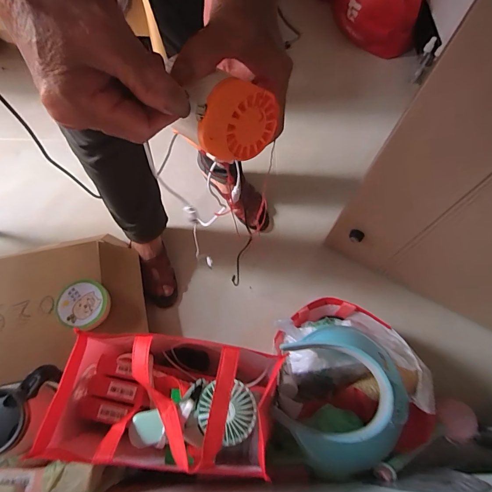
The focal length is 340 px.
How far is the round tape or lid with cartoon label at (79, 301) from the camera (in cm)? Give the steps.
Endpoints: (54, 305), (110, 305)
True span ≈ 11.0 cm
Span in pixels = 110 - 54 = 56 px
Depth = focal length · true span / span in pixels = 340 · 11.0 / 56 = 66.8 cm
